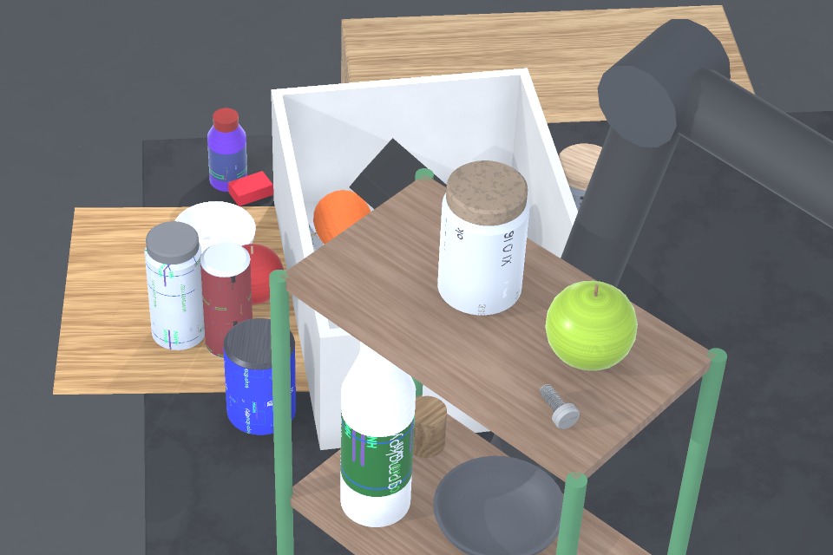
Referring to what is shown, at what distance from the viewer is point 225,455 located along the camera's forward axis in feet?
6.667

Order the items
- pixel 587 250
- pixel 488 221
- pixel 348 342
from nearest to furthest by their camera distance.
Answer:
pixel 488 221 < pixel 587 250 < pixel 348 342

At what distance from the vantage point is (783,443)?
6.791 feet

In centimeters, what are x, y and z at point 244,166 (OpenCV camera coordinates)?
(-20.7, -13.3, 232.1)

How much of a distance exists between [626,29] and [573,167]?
1.700 meters

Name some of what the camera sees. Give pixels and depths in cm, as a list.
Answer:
- bottle [377,440]: 155.2 cm
- bowl [498,507]: 164.3 cm

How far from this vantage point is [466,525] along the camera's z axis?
5.343 ft

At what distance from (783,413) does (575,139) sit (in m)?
0.498

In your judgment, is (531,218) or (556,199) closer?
(556,199)

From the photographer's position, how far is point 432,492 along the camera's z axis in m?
1.658

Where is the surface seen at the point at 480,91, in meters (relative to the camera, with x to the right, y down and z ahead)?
(0.074, -0.217, 2.247)

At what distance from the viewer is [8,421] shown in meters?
3.295

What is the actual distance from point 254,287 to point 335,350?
0.791 ft

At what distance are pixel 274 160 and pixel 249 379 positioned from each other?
36.0cm

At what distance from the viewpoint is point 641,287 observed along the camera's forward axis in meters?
2.236

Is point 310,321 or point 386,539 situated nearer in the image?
point 386,539

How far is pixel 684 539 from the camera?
156.7 centimetres

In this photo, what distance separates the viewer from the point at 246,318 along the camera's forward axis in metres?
2.098
